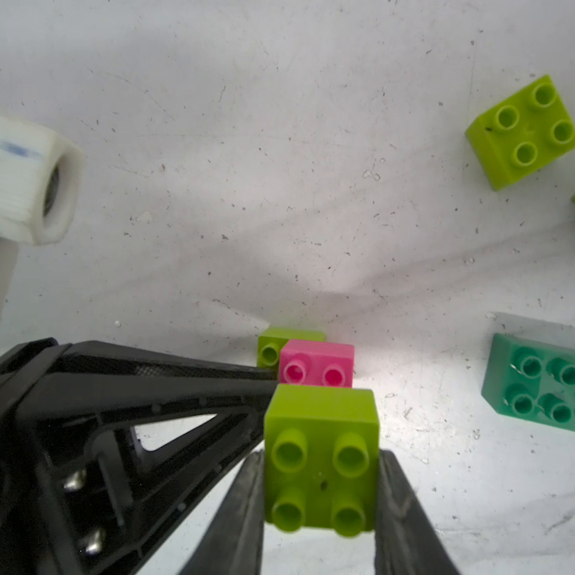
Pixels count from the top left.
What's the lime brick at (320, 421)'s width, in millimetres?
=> About 30 millimetres
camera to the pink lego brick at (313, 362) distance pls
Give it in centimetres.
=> About 13.7 centimetres
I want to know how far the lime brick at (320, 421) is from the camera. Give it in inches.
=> About 3.5 inches
